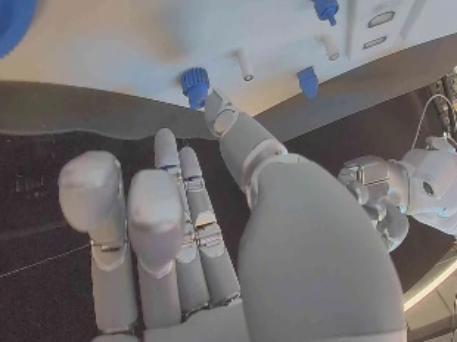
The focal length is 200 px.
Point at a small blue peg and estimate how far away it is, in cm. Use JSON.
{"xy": [195, 84], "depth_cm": 14.0}
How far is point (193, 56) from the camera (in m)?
0.129
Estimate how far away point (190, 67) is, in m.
0.139
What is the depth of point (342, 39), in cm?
15.5
